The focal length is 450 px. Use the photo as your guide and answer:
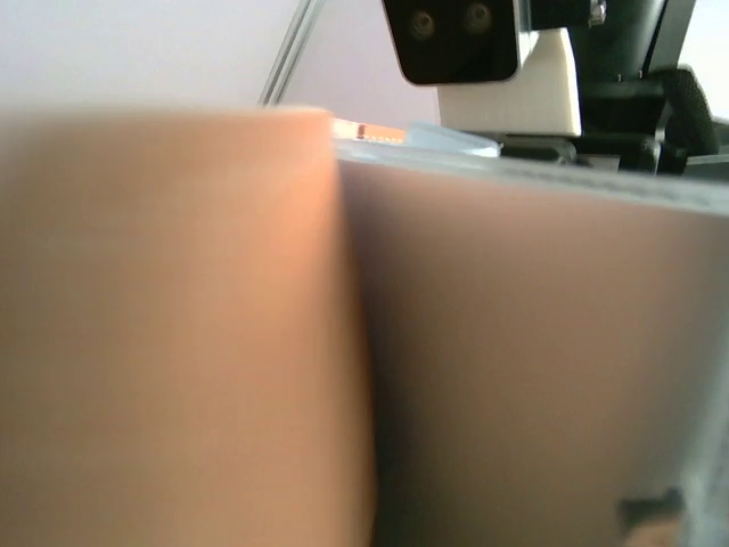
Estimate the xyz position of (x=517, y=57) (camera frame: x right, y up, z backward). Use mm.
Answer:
(46, 63, -130)

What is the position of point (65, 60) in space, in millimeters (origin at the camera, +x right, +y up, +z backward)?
(-365, 258, -545)

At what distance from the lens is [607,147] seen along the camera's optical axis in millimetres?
148

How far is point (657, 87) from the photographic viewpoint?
0.202 metres

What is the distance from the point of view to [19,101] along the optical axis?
1.737 feet

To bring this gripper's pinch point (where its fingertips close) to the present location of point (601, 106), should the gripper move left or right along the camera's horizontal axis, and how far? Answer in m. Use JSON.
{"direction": "right", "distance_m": 0.107}

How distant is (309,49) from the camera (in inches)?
33.30

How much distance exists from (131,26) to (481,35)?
62.7cm

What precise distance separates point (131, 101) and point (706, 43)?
813mm

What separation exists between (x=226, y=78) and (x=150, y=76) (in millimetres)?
151

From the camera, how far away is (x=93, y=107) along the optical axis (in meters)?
0.609

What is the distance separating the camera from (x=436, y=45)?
138 millimetres

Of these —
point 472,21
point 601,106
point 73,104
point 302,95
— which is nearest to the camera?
point 472,21

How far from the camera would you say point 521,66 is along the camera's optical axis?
134 mm

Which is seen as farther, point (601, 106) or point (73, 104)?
point (73, 104)

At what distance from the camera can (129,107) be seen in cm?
65.3

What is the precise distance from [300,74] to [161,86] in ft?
0.920

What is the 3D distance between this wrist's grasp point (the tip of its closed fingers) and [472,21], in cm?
11.6

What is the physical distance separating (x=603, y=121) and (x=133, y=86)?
25.64 inches

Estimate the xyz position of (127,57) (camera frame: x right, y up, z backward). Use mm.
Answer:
(-322, 293, -608)

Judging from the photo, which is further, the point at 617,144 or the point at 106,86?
the point at 106,86

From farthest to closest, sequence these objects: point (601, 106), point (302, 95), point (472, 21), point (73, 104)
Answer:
1. point (302, 95)
2. point (73, 104)
3. point (601, 106)
4. point (472, 21)

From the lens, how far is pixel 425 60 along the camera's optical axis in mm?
144

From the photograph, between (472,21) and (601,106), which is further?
(601,106)

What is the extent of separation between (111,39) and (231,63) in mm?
222

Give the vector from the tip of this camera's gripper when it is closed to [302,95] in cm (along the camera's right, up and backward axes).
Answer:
(-11.5, 37.5, -77.2)
